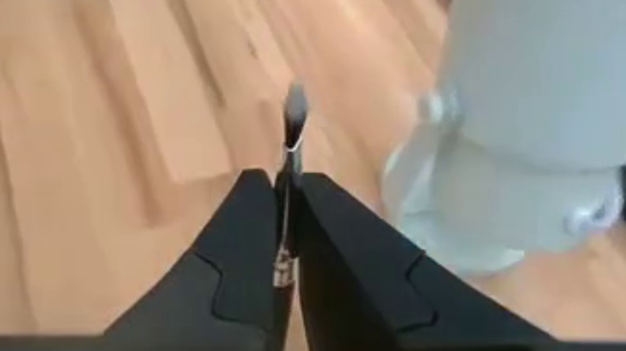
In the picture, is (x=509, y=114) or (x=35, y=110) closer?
(x=509, y=114)

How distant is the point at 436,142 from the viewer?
333 millimetres

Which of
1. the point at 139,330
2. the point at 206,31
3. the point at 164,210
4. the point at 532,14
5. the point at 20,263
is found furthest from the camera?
the point at 206,31

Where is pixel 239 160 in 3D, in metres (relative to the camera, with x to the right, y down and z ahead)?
(-0.049, -0.010, 0.399)

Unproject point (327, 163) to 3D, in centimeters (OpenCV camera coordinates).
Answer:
(0.8, -0.8, 41.7)

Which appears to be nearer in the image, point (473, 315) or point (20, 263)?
point (473, 315)

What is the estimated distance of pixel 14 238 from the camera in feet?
1.079

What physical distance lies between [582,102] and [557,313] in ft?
0.553

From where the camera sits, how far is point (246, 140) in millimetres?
410

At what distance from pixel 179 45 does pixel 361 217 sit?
382 mm

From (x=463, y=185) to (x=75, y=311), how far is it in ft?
0.700

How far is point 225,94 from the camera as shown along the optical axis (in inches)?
16.82

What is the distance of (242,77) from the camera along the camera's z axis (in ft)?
1.442

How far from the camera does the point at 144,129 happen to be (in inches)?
15.46

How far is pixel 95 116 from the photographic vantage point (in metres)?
0.388

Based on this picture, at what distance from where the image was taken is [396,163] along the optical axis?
37.8cm

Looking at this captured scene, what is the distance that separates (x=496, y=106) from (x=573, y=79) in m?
0.035
